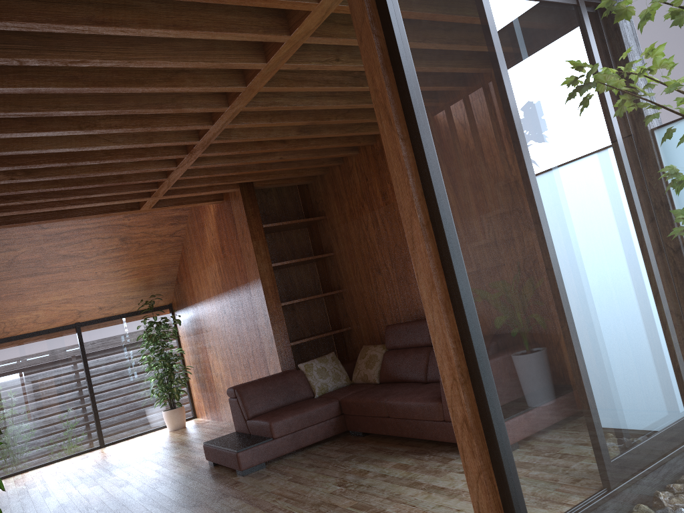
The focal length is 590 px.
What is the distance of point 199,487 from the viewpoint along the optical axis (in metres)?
4.20

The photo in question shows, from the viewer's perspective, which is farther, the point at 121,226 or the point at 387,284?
the point at 121,226

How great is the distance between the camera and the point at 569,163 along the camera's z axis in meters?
1.74

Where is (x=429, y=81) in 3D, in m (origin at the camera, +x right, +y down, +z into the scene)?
(0.29, -0.65, 2.17)

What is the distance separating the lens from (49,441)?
696 centimetres

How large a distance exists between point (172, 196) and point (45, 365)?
11.0 ft

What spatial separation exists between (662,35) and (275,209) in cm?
493

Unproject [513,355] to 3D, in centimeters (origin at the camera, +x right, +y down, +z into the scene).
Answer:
(56, 33, 204)

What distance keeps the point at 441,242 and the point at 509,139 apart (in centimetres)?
48

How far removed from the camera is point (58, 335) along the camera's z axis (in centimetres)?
721

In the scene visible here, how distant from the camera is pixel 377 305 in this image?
214 inches

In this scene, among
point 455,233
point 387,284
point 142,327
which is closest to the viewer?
point 455,233

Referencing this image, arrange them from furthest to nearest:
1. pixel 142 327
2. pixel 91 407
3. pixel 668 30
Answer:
pixel 142 327 > pixel 91 407 > pixel 668 30

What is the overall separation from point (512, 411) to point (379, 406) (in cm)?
223

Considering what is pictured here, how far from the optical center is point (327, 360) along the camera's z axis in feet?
17.3

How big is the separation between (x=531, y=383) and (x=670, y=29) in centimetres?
113

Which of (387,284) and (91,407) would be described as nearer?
(387,284)

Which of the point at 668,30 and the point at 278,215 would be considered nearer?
the point at 668,30

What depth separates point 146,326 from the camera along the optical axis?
7.26 m

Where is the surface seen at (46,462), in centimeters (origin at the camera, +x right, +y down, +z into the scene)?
(-356, 236, 690)

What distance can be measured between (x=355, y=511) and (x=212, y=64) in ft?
7.59

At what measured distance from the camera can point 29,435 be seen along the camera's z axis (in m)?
6.87

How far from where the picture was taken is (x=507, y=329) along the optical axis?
205 cm
